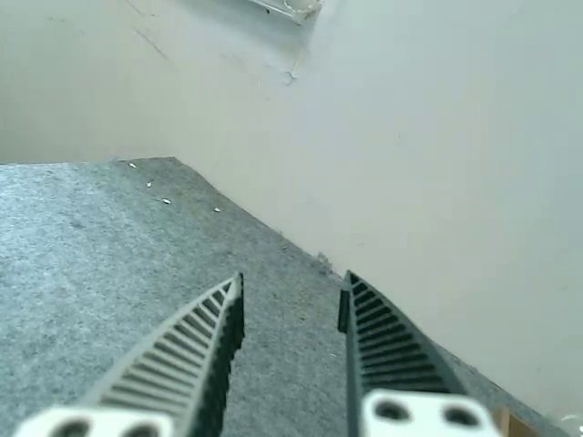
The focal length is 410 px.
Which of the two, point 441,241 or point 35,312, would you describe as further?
point 441,241

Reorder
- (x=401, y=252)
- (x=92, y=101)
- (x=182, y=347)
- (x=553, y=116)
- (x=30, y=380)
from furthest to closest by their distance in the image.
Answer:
(x=92, y=101)
(x=401, y=252)
(x=553, y=116)
(x=30, y=380)
(x=182, y=347)

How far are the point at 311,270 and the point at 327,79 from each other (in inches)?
10.11

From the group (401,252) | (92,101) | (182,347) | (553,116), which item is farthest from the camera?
(92,101)

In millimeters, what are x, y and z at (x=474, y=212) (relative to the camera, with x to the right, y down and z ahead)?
(224, -10, 500)

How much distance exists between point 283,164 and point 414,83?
0.707 ft

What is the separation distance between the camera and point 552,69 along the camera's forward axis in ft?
1.39

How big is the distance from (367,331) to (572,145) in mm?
444

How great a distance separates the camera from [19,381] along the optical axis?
10.22 inches

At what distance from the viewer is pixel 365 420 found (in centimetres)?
7.4

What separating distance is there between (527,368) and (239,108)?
0.53 m

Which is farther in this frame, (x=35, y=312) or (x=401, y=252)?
(x=401, y=252)

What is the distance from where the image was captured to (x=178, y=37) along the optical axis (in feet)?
2.17

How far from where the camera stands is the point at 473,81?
46.4 cm

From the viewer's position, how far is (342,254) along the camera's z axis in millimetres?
602

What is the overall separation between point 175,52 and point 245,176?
0.768 ft

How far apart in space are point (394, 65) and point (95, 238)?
394mm

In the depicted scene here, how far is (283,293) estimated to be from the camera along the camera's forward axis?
46.8 centimetres

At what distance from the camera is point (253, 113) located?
2.047ft

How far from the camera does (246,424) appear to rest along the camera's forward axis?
0.31 meters

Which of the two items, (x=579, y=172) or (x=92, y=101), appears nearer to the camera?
(x=579, y=172)

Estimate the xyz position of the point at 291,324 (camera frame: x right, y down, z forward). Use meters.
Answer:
(0.002, 0.108, 0.425)

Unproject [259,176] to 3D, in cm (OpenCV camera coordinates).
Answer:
(-4.7, -7.0, 64.6)
